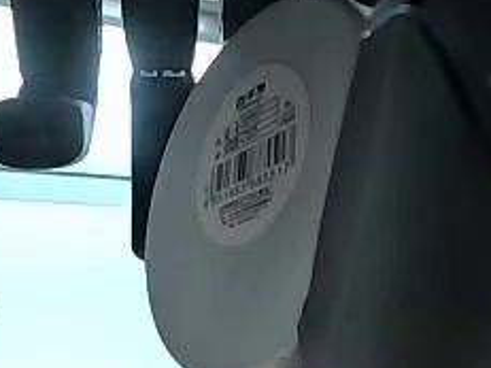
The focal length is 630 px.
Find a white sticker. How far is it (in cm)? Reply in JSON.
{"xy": [260, 132], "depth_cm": 9.9}
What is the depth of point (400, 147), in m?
0.053
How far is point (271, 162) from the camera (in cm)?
9.4
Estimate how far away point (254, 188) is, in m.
0.096
